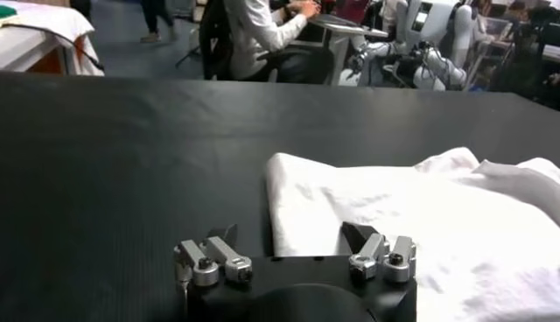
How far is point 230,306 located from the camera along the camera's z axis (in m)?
0.149

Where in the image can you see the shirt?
(420, 219)
